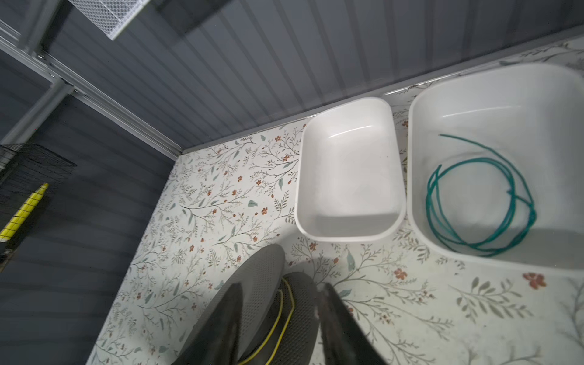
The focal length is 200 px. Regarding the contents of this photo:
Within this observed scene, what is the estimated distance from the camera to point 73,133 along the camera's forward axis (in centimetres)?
61.9

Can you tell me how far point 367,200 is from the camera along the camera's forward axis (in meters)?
0.351

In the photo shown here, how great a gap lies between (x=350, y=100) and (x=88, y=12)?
19.68 inches

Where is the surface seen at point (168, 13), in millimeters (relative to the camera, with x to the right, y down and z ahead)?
(-231, -315, 418)

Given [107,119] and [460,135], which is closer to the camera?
[460,135]

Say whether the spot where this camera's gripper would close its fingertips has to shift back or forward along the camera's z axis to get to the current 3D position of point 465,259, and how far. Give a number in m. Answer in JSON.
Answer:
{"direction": "forward", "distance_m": 0.114}

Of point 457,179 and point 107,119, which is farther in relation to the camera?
point 107,119

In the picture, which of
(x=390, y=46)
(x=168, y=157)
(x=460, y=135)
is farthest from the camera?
(x=168, y=157)

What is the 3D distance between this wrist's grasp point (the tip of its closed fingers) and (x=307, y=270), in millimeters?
283

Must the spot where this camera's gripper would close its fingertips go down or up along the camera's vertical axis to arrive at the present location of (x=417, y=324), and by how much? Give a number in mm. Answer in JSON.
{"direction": "down", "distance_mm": 120}

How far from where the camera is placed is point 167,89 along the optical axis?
60.1cm

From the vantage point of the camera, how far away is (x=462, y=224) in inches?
10.63

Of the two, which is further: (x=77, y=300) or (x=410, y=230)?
(x=77, y=300)

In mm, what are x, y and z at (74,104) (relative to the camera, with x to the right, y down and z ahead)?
(-636, -213, 629)

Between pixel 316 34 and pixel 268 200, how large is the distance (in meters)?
0.337

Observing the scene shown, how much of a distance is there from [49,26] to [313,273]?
0.773m

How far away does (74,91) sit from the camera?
62.1 centimetres

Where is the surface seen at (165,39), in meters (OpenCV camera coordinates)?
(-0.267, -0.297, 0.470)

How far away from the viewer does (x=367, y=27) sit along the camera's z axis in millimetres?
375

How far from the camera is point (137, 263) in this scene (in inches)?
25.14

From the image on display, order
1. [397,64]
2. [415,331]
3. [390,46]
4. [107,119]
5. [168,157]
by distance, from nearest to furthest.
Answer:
1. [415,331]
2. [390,46]
3. [397,64]
4. [107,119]
5. [168,157]

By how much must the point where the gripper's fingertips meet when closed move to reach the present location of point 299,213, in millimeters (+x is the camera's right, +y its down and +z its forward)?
(31, 6, 249)

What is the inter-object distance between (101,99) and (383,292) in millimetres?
914

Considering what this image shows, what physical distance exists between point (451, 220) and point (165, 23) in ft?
2.036

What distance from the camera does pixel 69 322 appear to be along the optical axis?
1.893 ft

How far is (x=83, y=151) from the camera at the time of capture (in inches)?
25.01

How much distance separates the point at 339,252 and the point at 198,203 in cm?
44.4
